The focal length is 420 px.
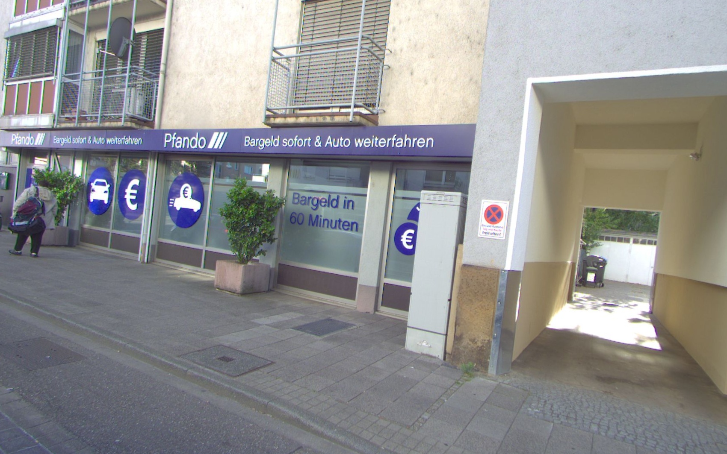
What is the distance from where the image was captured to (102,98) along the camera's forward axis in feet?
33.1

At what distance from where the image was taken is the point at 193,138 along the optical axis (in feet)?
28.2

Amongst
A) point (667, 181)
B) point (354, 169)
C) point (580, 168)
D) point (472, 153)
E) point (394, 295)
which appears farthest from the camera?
point (667, 181)

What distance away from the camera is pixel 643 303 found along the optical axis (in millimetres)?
15285

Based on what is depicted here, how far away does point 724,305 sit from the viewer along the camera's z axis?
525 cm

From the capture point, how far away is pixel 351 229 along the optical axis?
726 cm

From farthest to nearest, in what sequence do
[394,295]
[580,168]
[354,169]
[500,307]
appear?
[580,168]
[354,169]
[394,295]
[500,307]

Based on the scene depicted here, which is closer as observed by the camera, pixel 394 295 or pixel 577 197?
pixel 394 295

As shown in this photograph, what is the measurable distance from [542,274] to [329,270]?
11.6 feet

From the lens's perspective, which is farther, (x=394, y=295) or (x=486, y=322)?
(x=394, y=295)

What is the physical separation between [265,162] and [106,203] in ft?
15.6

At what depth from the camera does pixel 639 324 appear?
31.7 feet

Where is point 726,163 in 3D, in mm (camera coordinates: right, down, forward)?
(5082, -854, 5729)

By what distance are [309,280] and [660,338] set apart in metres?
6.91

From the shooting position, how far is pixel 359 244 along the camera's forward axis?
7206 millimetres

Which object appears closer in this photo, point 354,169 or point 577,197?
point 354,169

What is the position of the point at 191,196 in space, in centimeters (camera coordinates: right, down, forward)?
(-377, -64, 948)

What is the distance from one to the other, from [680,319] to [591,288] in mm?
11606

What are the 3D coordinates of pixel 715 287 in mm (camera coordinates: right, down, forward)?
(5062, 837, 5819)

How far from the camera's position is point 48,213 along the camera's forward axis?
911 cm

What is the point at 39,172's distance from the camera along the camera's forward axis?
11002mm

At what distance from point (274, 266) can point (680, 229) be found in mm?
8607

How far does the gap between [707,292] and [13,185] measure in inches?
706
